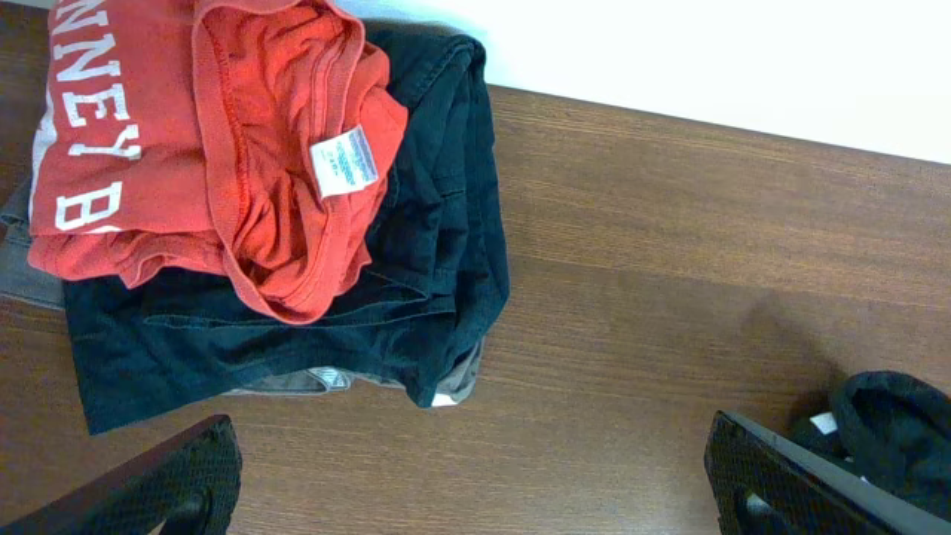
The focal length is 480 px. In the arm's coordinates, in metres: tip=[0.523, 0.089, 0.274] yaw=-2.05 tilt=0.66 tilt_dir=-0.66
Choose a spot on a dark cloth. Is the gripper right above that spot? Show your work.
Dark cloth: pixel (173, 344)
Spot straight below the gripper: (429, 388)
Error right in the picture ≈ -0.160 m
Error up in the picture ≈ 0.025 m
Picture right, in the arm's axes = (cos(yaw), sin(yaw)) = (cos(-2.05), sin(-2.05)) = (-0.461, -0.887)
Picture up, in the arm's axes = (-sin(yaw), cos(yaw)) = (0.887, -0.461)
Move = error right × picture right + error up × picture up = -0.160 × (-0.461, -0.887) + 0.025 × (0.887, -0.461) = (0.096, 0.130) m
New position = tip + move = (0.523, 0.089) + (0.096, 0.130) = (0.619, 0.219) m
Length of the move = √(0.096² + 0.130²) = 0.162 m
Lined up (within 0.02 m)? 0.162 ≥ 0.02, so no
